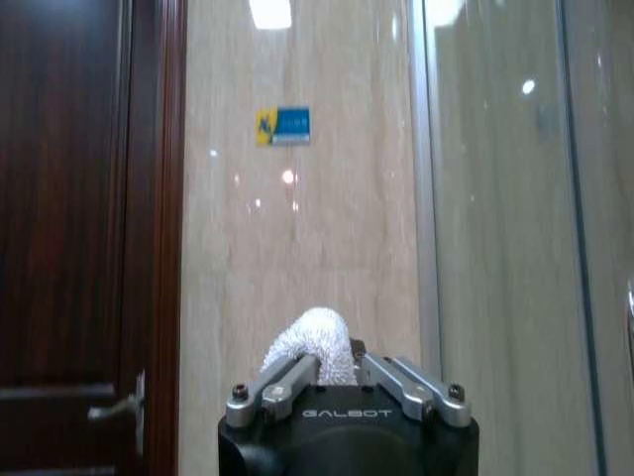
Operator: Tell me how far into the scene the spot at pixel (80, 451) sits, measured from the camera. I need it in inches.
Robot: It's about 29.6 in away.
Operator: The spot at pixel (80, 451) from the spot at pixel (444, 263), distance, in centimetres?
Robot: It's about 87.9 cm.
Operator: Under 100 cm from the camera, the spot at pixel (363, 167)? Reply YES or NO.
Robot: YES.
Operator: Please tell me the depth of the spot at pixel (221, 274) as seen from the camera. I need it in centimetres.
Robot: Depth: 69.2 cm.
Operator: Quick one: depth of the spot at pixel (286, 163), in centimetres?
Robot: 71.6 cm, roughly.
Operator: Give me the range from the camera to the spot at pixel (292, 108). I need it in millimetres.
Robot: 729 mm, roughly.
